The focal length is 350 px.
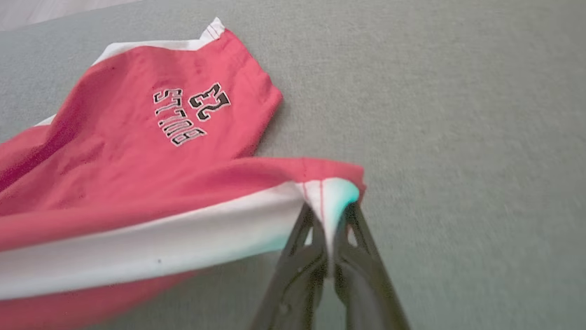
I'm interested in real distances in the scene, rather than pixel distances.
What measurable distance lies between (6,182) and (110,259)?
0.729 ft

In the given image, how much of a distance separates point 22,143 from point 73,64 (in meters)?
0.146

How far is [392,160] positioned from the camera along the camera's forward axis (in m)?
0.257

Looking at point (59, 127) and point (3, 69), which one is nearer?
point (59, 127)

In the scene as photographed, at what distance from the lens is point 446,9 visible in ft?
1.081

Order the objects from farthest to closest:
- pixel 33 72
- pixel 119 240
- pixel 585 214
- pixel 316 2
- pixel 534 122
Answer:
pixel 33 72, pixel 316 2, pixel 534 122, pixel 585 214, pixel 119 240

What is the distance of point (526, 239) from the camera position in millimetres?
212

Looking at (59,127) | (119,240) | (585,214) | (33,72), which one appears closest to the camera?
(119,240)

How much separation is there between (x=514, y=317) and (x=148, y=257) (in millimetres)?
209

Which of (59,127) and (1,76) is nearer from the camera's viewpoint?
(59,127)

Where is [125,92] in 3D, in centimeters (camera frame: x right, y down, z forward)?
(-14.7, -6.4, 32.3)

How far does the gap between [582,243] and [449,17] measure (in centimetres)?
22.9

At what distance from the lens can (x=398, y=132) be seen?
0.877 feet

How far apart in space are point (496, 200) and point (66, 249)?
24.4 centimetres

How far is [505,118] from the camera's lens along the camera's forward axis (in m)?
0.254

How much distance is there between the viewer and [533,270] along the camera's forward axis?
0.669 feet

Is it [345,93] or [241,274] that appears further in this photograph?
[345,93]

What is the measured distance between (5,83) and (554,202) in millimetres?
559

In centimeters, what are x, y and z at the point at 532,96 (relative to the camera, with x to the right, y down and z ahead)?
(19.1, -5.5, 25.9)

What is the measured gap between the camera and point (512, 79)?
0.890 feet

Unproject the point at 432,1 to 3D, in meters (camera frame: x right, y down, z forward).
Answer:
(0.140, -0.164, 0.339)

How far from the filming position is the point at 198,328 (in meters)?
0.240

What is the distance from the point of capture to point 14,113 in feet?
1.254
